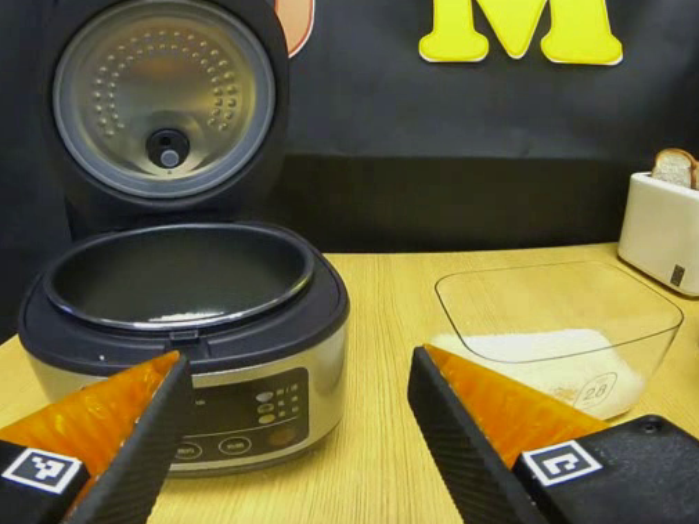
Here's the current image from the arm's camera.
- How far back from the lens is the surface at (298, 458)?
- 293 mm or so.
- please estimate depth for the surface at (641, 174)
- 548 mm.
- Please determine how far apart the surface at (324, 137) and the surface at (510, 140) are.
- The distance is about 282 mm.
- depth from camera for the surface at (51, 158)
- 290 mm, roughly.
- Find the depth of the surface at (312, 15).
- Its depth is about 572 mm.
